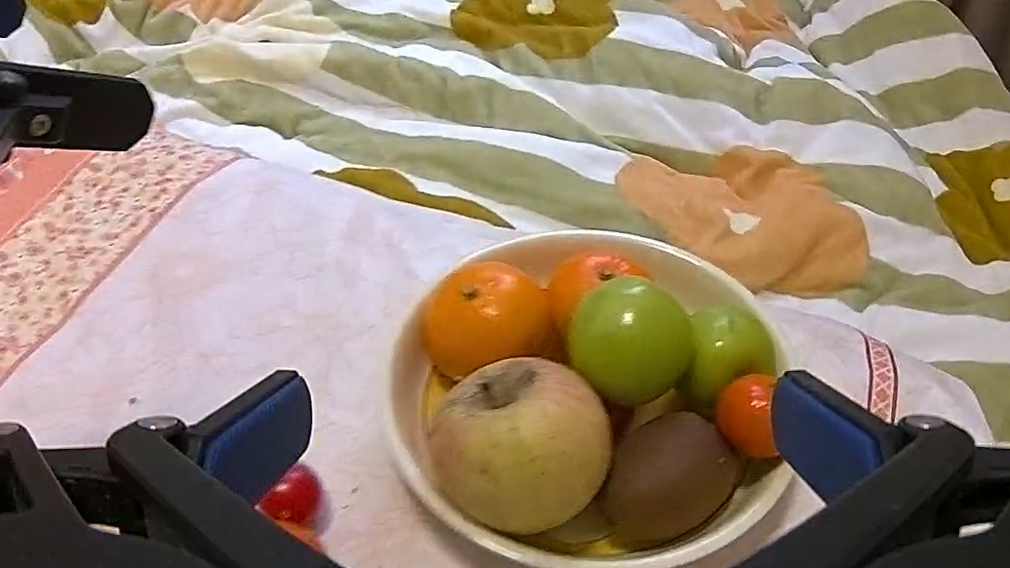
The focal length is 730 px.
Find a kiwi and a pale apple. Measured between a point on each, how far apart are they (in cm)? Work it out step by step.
Kiwi: at (667, 487), depth ~ 28.1 cm
Pale apple: at (521, 443), depth ~ 25.8 cm
Gap in the image plane ~ 6.6 cm
Depth gap = 28.1 - 25.8 = 2.3 cm
Straight-line distance = sqrt(gap in the image plane**2 + depth gap**2) = sqrt(6.6**2 + 2.3**2) = 7.0 cm
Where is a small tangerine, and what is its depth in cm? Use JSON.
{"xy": [746, 414], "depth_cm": 29.3}
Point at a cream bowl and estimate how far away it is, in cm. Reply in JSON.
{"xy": [409, 358], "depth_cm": 34.4}
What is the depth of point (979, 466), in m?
0.078
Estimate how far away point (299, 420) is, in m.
0.119
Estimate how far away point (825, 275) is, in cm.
69.1
